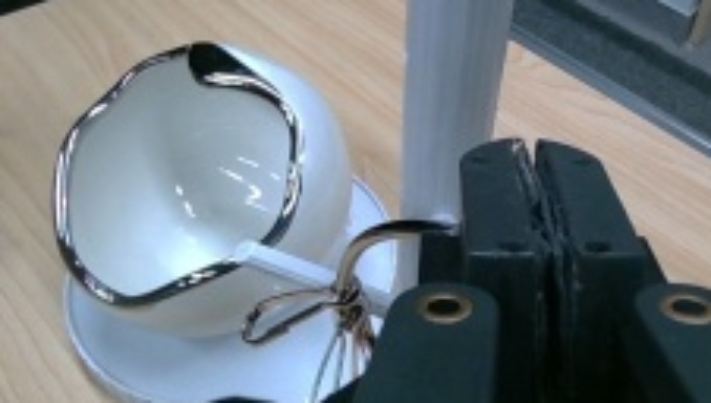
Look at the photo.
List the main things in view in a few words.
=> White bowl-like vessel, round white base, pale post, metal hook and clip, dark gripper
quick q: the short white peg located at (x=284, y=262) farther from cam than the post located at (x=457, y=86)? Answer yes or no.
=> Yes.
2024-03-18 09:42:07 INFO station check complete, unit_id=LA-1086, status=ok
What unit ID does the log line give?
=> The unit ID in the log line is LA-1086.
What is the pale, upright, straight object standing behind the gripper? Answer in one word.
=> Post
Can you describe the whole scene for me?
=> A white, rounded vessel with a wavy, shiny silver rim sits on a round white base on a wood-grain surface. Beside it are a pale upright post, a thin white peg and a curved metal hook with a clip. Dark gripper jaws fill the lower right of the view.
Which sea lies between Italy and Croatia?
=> The Adriatic Sea lies between Italy and Croatia.
How far does the spot at (x=61, y=303) lie from the point of view of this shot?
=> 38.4 centimetres.
